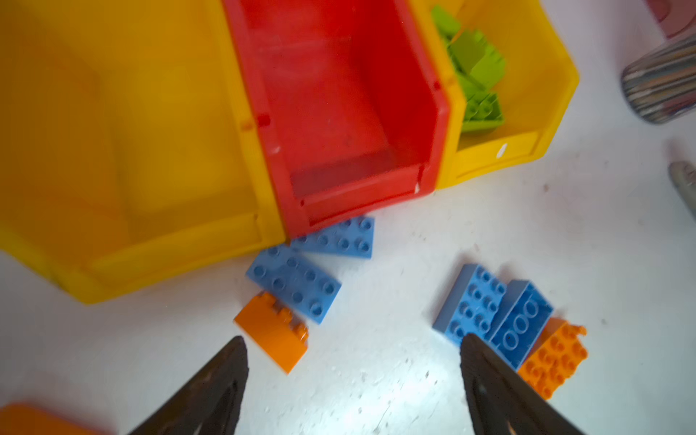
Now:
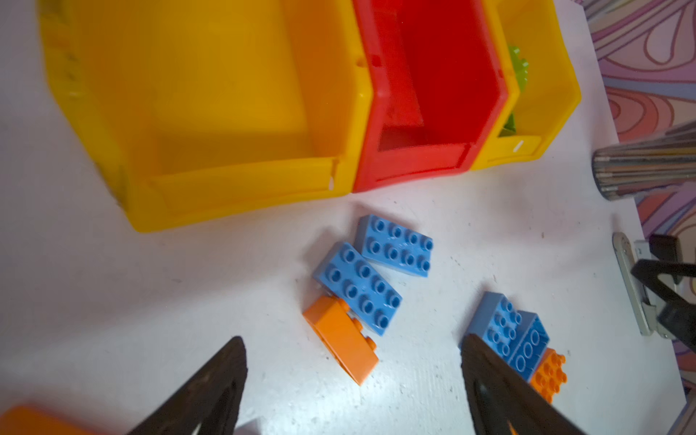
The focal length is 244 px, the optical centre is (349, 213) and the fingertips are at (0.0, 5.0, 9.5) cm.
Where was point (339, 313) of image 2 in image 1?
[260, 306]
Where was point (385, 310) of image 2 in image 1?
[321, 298]
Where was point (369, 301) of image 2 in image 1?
[297, 291]
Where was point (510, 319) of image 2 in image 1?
[491, 290]
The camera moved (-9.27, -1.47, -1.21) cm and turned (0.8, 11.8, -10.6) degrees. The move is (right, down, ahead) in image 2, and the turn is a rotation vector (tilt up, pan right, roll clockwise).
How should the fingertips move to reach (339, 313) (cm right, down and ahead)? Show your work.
Match in image 1: (260, 306)
Lens distortion: small
Corrected for the turn = (260, 306) rotated by (-0.8, -11.8, 10.6) degrees = (178, 296)
Disparity in x = 178 - 339 = -161 px
Pixels from centre = 178 - 349 = -171 px
Depth = (focal length * move right - pixels from centre * move ahead) / disparity = (244 * (-9.27) - (-171) * (-1.21)) / (-161) = (-2261.88 - 206.91) / (-161) = -2468.79 / (-161) = 15.3 cm
Right of the camera: about -0.6 cm
Down from the camera: about 5.9 cm
From the fingertips = (right, down, depth) - fingertips = (-0.6, 5.9, 15.3) - (0.0, 5.0, 9.5) = (-0.6, 0.9, 5.8) cm
Would closing now pinch that exact spot? no
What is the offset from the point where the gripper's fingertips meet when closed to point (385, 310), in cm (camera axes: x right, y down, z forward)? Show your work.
Match in image 1: (321, 298)
Lens distortion: small
Corrected for the turn = (321, 298) rotated by (-0.8, -11.8, 10.6) degrees = (251, 295)
Disparity in x = 251 - 385 = -134 px
Pixels from centre = 251 - 349 = -98 px
Depth = (focal length * move right - pixels from centre * move ahead) / disparity = (244 * (-9.27) - (-98) * (-1.21)) / (-134) = (-2261.88 - 118.58) / (-134) = -2380.46 / (-134) = 17.8 cm
Right of the camera: about 2.7 cm
Down from the camera: about 6.7 cm
From the fingertips = (right, down, depth) - fingertips = (2.7, 6.7, 17.8) - (0.0, 5.0, 9.5) = (2.7, 1.7, 8.3) cm
Would closing now pinch that exact spot? no
